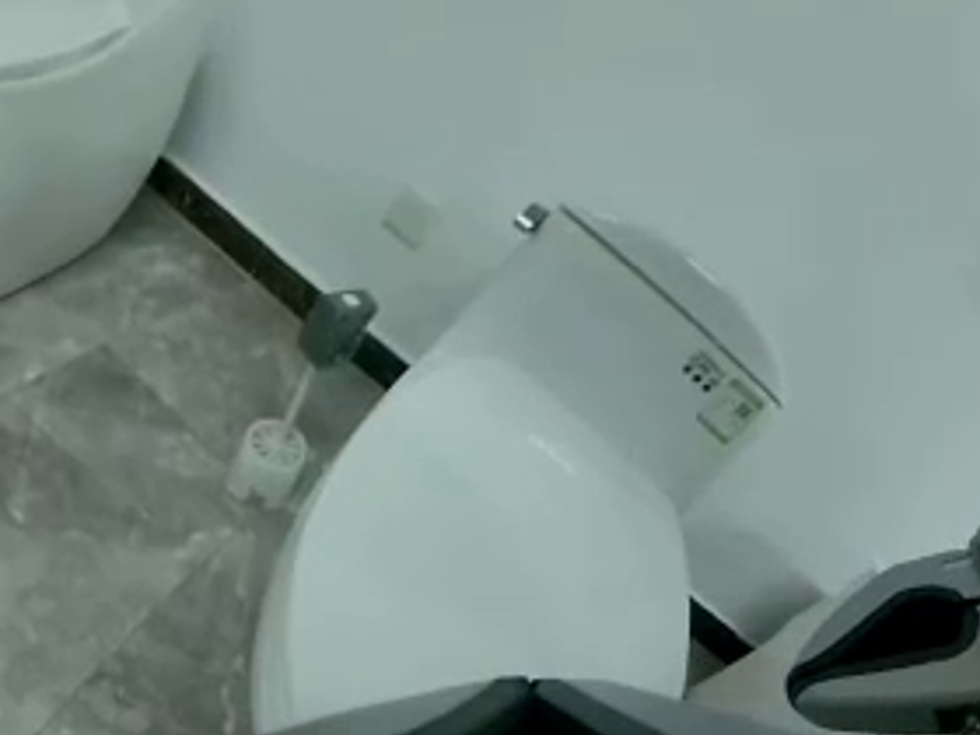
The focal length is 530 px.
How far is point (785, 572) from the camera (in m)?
1.094
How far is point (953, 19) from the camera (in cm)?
55.7
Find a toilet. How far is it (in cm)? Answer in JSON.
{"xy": [495, 530], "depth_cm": 42.0}
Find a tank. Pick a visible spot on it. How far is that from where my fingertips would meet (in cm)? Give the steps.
Where the fingertips would meet: at (563, 667), depth: about 11.0 cm
Tank: at (603, 313), depth: about 61.3 cm
Forward = object depth - fingertip depth = 61.3 - 11.0 = 50.3 cm
Right of the fingertips: about 8.2 cm
Down from the fingertips: about -18.6 cm
Straight-line distance = sqrt(forward^2 + right^2 + down^2) = sqrt(50.3^2 + 8.2^2 + (-18.6)^2) = 54.3 cm
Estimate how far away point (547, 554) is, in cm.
43.8
